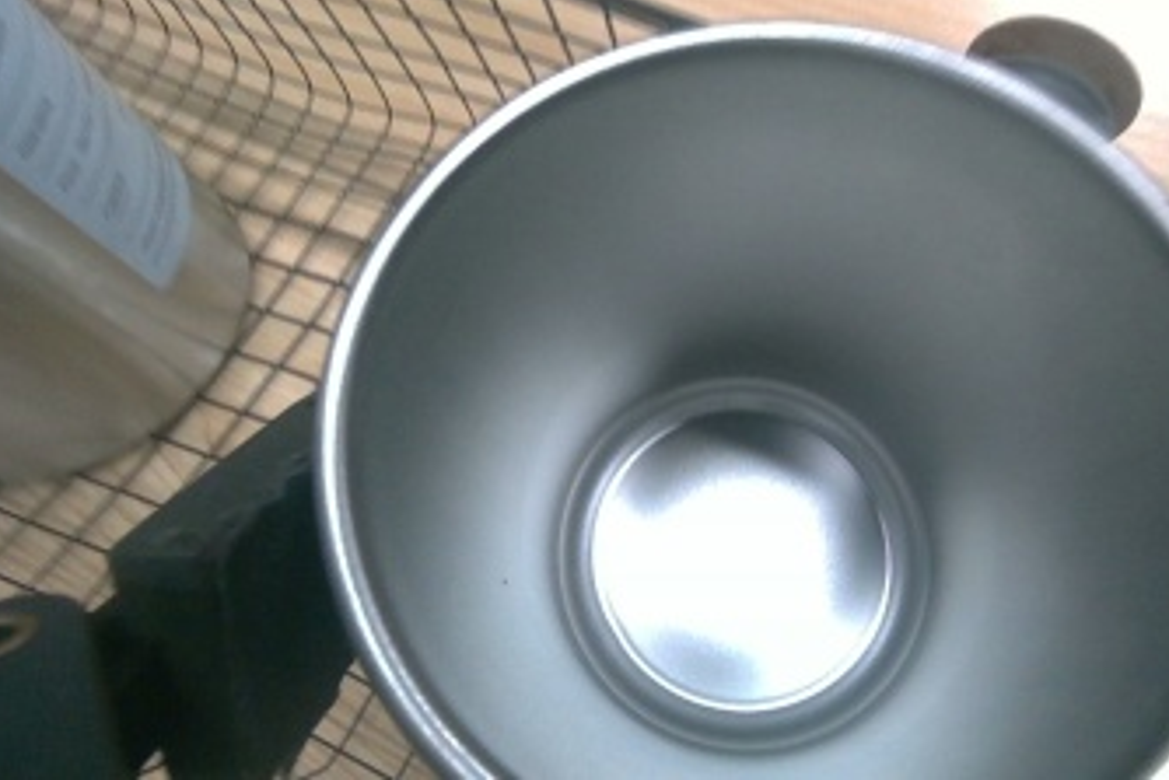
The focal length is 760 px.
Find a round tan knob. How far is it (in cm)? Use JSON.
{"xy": [1058, 61], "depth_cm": 22.2}
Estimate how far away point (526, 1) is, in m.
0.231
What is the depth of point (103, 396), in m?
0.161
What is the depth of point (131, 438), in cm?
17.4
